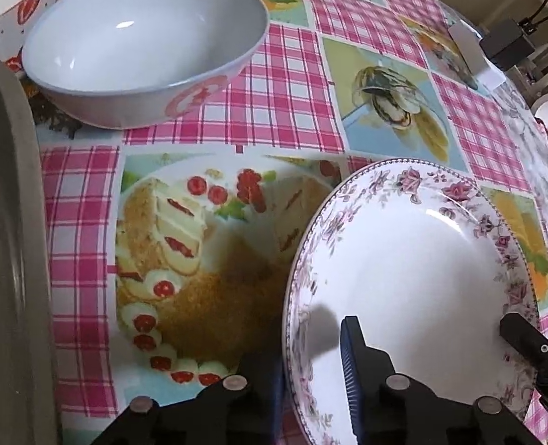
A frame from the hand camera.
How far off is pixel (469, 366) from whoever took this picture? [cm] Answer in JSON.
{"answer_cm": 14.4}

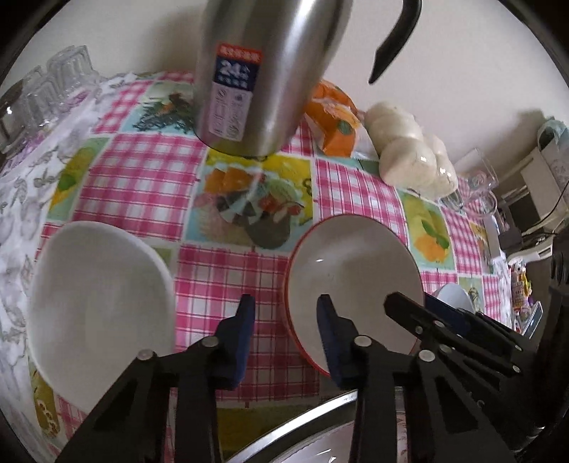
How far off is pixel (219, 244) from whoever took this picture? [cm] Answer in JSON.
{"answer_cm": 17.4}

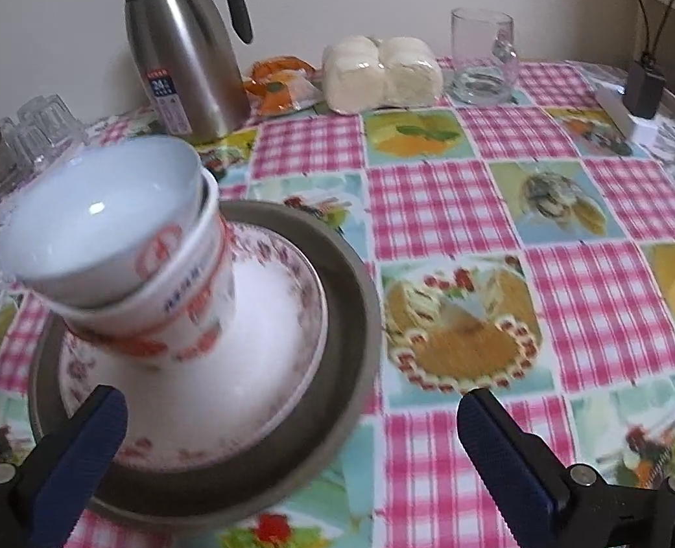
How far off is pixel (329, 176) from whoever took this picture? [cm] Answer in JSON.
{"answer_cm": 39.0}

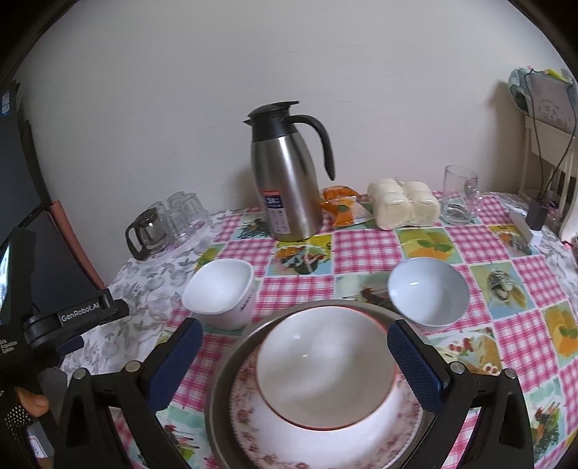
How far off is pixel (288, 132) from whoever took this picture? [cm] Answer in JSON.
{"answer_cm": 35.5}

